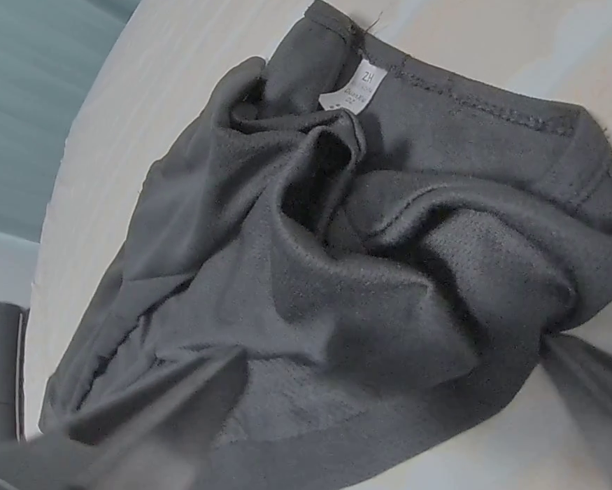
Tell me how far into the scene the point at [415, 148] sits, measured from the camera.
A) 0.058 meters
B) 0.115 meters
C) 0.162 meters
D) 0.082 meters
B) 0.115 meters
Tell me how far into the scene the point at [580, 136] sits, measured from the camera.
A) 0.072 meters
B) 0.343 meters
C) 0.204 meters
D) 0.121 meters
A) 0.072 meters
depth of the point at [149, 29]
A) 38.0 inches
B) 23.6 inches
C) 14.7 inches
B) 23.6 inches
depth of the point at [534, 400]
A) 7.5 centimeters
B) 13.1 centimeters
A) 7.5 centimeters
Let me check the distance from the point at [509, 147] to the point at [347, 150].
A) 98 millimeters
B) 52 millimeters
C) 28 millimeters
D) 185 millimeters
B) 52 millimeters
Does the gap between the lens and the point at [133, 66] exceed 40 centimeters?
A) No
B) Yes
B) Yes
